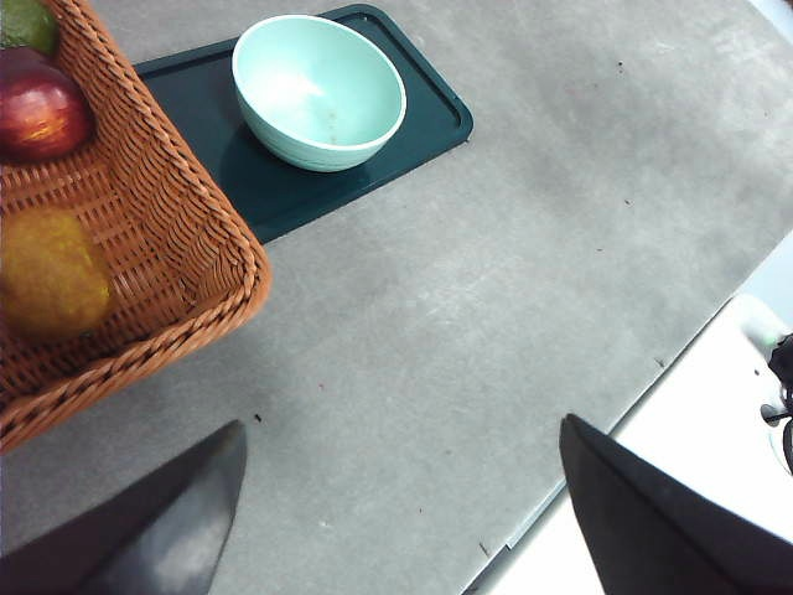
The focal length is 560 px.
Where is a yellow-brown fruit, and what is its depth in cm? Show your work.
Location: (48, 275)
Edges: (56, 208), (56, 337)
Apparent span = 337 - 208 = 129 px
Physical span: about 6.9 cm
Depth = focal length * physical span / apparent span = 560 * 6.9 / 129 = 30.0 cm
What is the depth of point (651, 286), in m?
0.50
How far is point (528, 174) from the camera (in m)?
0.51
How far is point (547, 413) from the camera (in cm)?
40.4
